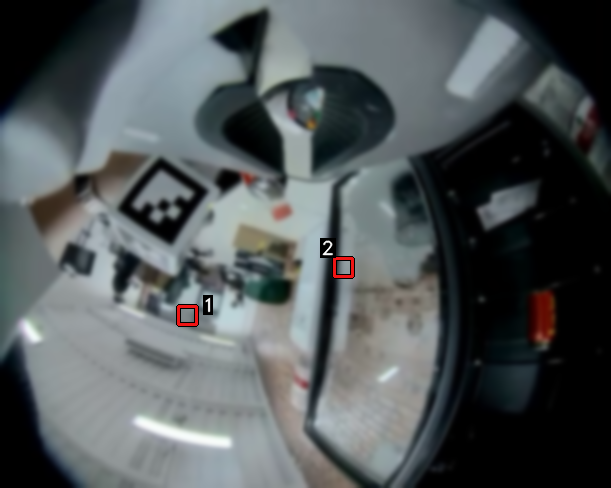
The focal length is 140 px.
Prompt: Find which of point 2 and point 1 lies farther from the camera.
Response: Between point 2 and point 1, the object deeper in the scene is point 1.

